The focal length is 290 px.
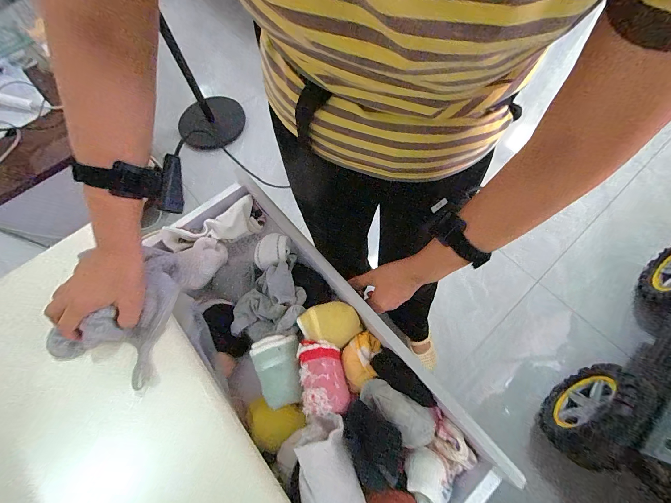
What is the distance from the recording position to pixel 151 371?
358mm

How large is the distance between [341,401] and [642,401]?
32.64 inches

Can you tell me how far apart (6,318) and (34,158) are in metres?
0.759

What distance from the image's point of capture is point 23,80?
0.932m

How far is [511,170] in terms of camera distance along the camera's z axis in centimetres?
29.1

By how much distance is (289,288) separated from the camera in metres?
0.448

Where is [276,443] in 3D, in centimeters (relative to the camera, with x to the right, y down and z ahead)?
(-7.8, 25.3, 38.4)

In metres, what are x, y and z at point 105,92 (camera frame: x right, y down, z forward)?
(-0.222, -0.154, 0.280)

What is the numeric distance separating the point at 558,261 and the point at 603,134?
1.129 m

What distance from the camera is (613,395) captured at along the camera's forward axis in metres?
0.765

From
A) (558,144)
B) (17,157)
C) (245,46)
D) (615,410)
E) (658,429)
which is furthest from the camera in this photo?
(245,46)

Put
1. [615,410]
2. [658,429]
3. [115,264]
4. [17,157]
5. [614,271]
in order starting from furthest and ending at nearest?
[614,271] → [17,157] → [615,410] → [658,429] → [115,264]

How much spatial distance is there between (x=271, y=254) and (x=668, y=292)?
1.255 metres

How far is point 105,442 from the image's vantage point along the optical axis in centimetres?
37.6

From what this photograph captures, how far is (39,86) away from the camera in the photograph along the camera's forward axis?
3.104 feet

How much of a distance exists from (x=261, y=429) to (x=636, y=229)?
1.667m

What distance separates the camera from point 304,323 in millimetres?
424

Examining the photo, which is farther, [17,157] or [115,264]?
[17,157]

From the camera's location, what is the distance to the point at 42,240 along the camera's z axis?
88.0 cm

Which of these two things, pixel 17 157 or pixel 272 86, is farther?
pixel 17 157

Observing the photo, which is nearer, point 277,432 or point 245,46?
point 277,432

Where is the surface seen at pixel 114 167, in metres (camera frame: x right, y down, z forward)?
(-0.226, -0.086, 0.296)
